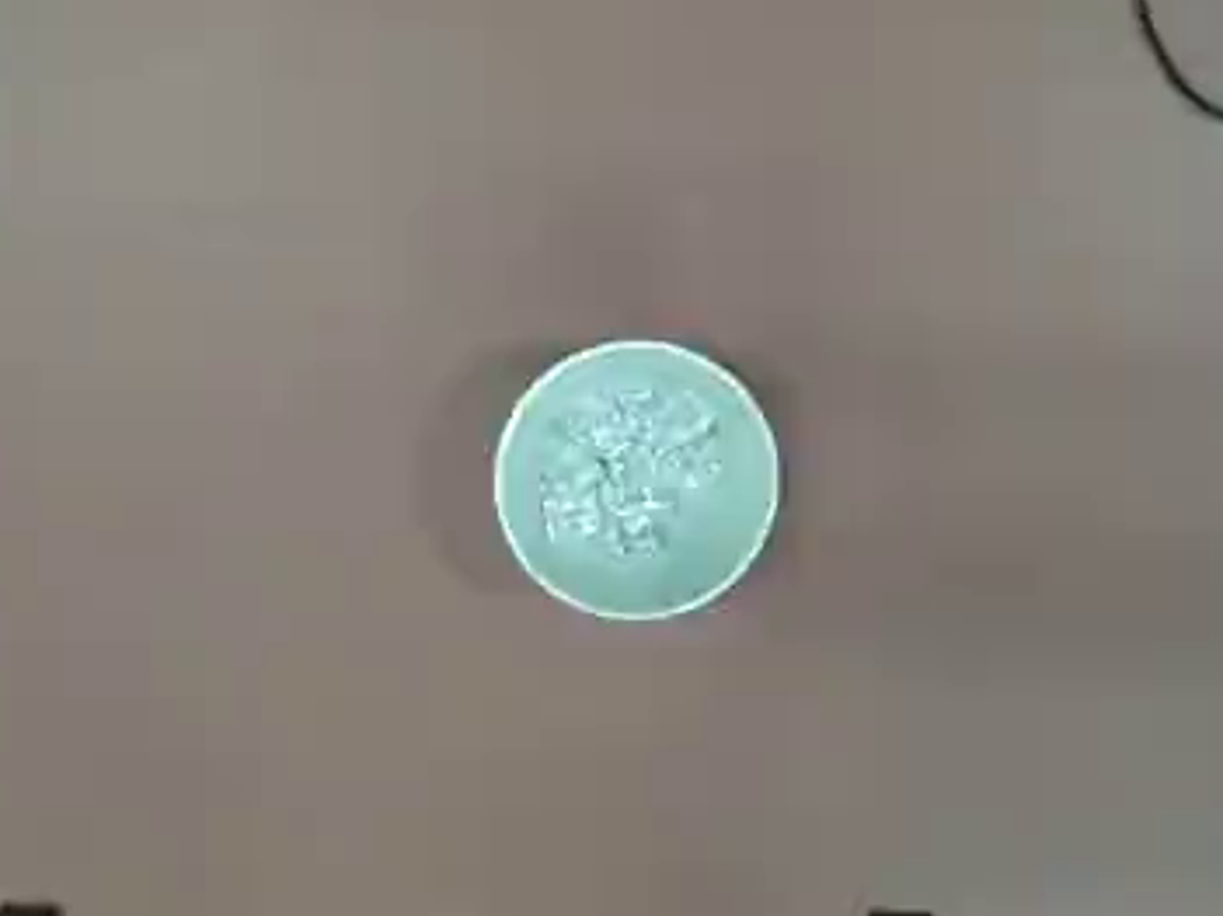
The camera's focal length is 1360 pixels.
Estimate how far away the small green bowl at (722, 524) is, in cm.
59.3
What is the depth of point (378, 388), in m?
0.623
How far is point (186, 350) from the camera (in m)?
0.620
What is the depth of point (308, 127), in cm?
60.1
